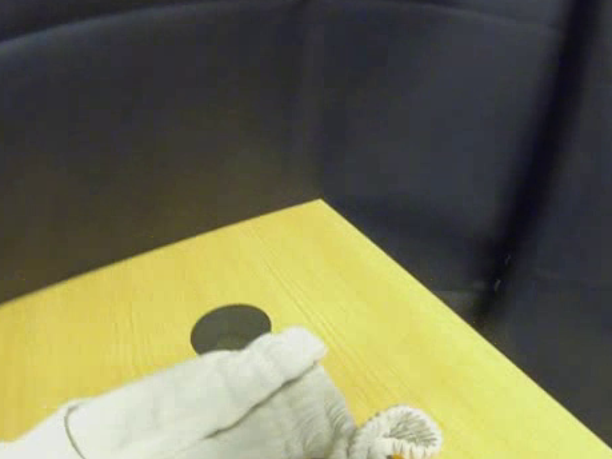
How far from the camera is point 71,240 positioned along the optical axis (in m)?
0.314

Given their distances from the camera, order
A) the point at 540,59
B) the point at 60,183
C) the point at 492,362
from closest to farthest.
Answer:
the point at 492,362 < the point at 60,183 < the point at 540,59

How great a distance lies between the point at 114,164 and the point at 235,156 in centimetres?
9.9

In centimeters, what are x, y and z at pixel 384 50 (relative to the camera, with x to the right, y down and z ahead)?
(6.3, -17.7, 33.2)

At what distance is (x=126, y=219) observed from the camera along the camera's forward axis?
33.1cm

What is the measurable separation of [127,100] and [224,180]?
11.8cm

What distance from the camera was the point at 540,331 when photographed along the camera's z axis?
0.439 meters

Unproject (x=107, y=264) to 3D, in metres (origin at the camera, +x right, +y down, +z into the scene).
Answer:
(-0.178, 0.031, 0.350)

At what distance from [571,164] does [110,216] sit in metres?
0.426

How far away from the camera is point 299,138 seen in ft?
1.183

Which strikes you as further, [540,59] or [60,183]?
[540,59]

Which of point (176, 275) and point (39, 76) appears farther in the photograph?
point (176, 275)

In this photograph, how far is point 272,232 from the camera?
0.362m

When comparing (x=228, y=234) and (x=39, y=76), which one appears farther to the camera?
(x=228, y=234)

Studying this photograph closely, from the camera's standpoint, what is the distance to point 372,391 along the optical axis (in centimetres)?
20.4

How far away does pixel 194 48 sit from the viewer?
0.870 ft

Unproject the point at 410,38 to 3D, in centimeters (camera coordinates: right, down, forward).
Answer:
(8.5, -19.4, 33.3)

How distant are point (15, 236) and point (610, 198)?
535 mm

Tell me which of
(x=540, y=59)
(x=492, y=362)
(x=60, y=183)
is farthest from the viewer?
(x=540, y=59)

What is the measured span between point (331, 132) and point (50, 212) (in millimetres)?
247

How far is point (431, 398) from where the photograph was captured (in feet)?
0.638

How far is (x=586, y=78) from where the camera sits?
320mm

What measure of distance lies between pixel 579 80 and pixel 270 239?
1.111ft
